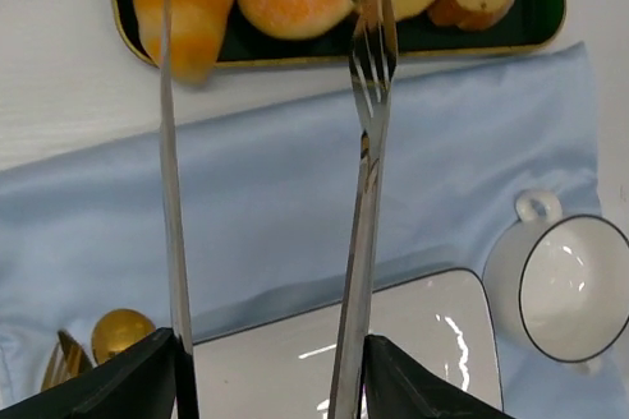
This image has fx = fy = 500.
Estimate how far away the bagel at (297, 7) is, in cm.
29.4
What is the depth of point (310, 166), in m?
0.337
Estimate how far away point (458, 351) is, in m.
0.370
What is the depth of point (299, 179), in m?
0.337
